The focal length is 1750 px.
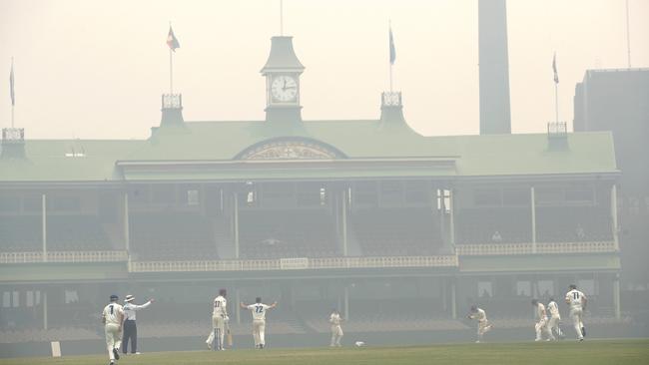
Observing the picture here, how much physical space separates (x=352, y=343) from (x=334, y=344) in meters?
5.58

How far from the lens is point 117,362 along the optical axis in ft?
146

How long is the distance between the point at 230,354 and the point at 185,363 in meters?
6.31

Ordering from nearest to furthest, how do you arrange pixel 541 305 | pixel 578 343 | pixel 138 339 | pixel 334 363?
pixel 334 363 → pixel 578 343 → pixel 541 305 → pixel 138 339

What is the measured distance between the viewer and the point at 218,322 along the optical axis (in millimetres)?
56125

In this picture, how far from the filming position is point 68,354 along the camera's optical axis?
6988 cm

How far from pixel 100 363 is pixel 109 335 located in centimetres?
77

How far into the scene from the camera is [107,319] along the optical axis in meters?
46.2

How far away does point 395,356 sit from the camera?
145ft

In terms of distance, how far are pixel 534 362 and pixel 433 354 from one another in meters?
5.52

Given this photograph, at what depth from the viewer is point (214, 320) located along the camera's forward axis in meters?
56.0

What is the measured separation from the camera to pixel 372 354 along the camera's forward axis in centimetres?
4616

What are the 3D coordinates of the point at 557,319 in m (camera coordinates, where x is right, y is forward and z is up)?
(8.29, 62.38, -4.88)

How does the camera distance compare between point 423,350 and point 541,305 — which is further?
point 541,305

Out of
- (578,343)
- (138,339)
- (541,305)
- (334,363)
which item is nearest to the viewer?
(334,363)

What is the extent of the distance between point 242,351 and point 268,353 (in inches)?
145

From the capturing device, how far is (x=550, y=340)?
57.1 metres

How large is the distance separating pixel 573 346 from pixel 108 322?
505 inches

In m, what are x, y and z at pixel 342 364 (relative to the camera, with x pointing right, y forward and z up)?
(0.43, 40.59, -4.22)

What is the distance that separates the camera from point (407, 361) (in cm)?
4147

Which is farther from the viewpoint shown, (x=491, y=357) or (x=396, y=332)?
(x=396, y=332)

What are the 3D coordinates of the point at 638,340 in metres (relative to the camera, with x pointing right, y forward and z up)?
(9.81, 54.75, -4.94)
